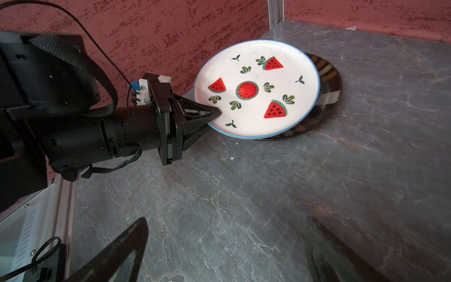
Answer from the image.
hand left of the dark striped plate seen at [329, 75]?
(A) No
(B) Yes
(B) Yes
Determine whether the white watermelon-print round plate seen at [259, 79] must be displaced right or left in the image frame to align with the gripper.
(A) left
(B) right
(A) left
